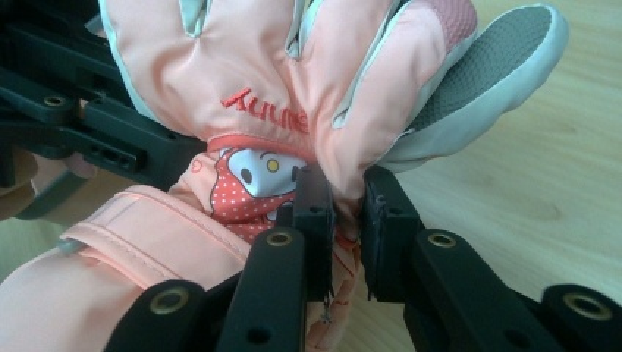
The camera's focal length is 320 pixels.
foreground pick, the point at x=63, y=38 vs the point at x=135, y=126: the point at x=135, y=126
depth at the point at x=379, y=148: 92 mm
estimated 3D distance, the point at x=135, y=126 to the point at x=373, y=267: 87 mm
depth to the point at x=439, y=68: 84 mm
estimated 3D distance, the point at x=63, y=38 to the point at x=439, y=68: 147 mm
